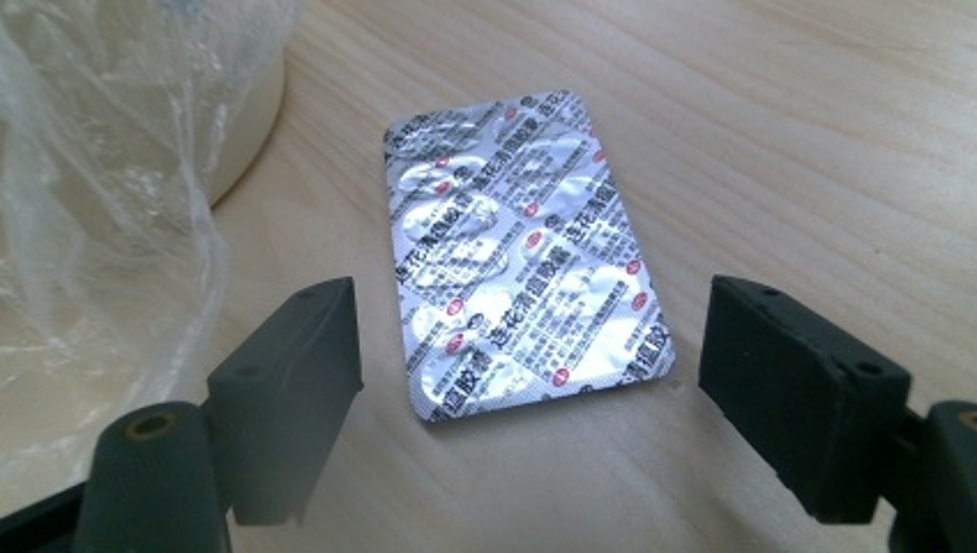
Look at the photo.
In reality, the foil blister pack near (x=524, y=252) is 0.058 m wide.
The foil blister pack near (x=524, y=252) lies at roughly 0.119 m from the camera.
